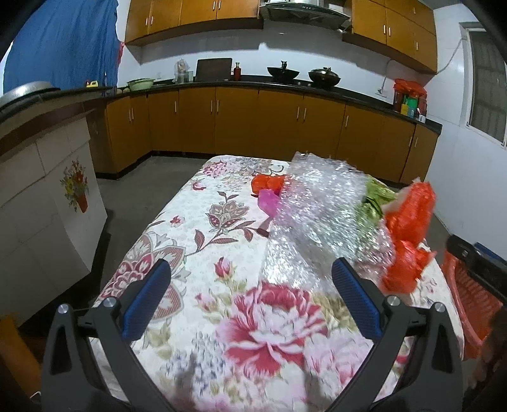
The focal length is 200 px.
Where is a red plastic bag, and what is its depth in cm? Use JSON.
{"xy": [409, 234], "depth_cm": 19.4}
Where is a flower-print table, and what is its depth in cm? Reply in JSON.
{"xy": [203, 228], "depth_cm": 31.4}
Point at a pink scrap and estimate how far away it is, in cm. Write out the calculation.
Pixel: (268, 201)
Edges: (261, 210), (276, 194)
Span in pixels = sqrt((276 - 261)^2 + (210 - 194)^2) = 22 px
True span: about 3.2 cm
Depth = focal length * true span / span in pixels = 200 * 3.2 / 22 = 29.1 cm
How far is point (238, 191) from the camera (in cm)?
41.9
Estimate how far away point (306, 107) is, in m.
1.469
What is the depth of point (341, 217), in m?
0.236
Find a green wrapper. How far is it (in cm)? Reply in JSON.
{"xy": [374, 203], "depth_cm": 23.4}
